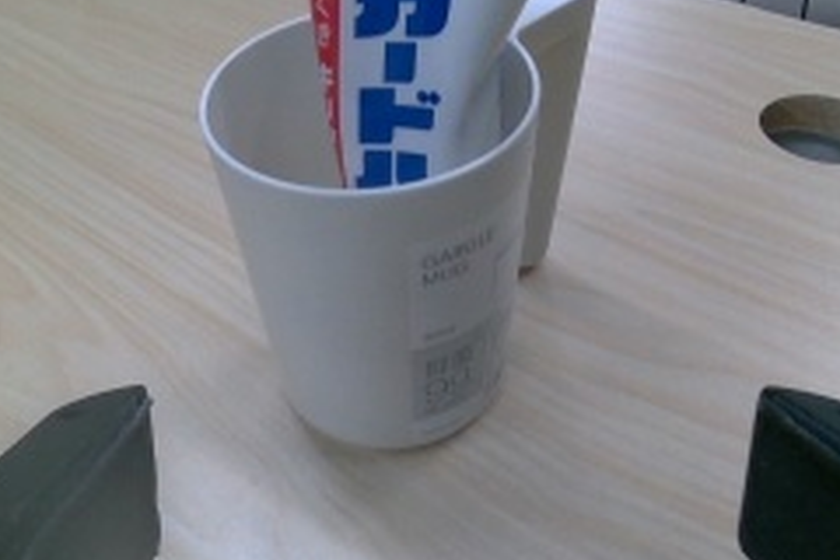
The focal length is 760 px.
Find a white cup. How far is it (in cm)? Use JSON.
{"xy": [383, 264], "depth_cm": 15.8}
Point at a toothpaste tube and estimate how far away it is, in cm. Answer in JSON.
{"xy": [414, 15], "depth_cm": 14.0}
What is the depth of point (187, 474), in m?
0.223
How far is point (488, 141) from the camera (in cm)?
16.1
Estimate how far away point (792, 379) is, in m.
0.232
